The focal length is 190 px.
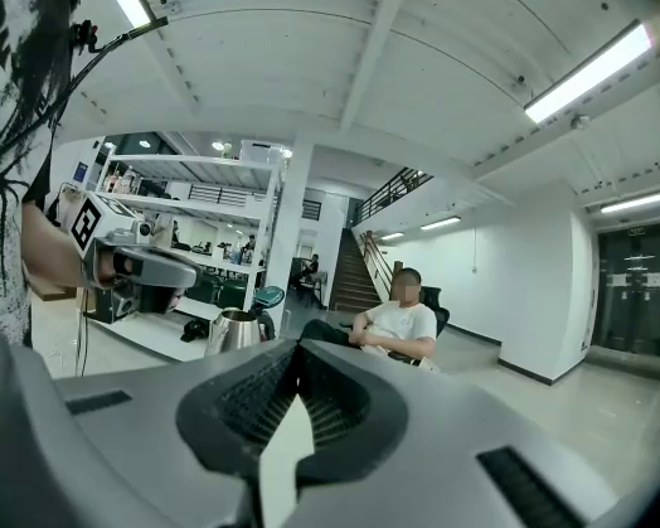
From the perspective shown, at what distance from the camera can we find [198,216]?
5.636 feet

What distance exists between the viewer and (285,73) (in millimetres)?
1312

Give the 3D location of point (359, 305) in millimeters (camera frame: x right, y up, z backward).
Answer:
(690, -961, -4402)

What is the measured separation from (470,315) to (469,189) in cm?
242.6

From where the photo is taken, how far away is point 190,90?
1335mm

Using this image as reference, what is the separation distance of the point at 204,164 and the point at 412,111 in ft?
7.190

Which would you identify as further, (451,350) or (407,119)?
(451,350)

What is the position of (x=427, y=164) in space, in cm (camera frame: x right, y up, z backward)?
(132.5, 127.9, -222.8)

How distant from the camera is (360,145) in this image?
2.054 meters

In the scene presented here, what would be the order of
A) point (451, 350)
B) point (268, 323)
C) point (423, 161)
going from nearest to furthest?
point (268, 323)
point (423, 161)
point (451, 350)

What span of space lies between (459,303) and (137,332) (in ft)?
17.369

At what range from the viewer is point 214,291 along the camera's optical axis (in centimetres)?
149.1

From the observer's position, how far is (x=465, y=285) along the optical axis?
372.1cm

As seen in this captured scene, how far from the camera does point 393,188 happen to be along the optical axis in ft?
17.657

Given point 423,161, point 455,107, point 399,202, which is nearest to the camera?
point 455,107

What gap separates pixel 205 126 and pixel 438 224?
4.694 metres

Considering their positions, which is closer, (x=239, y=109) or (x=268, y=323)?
(x=268, y=323)

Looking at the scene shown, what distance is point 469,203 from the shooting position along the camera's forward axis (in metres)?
3.449

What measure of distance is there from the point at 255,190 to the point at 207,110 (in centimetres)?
136.7

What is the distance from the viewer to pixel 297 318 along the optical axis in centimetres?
322.2

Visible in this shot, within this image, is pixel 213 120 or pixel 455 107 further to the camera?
pixel 213 120

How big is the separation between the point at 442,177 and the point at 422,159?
1.396 ft

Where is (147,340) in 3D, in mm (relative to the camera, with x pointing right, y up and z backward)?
(-1617, -751, -1219)
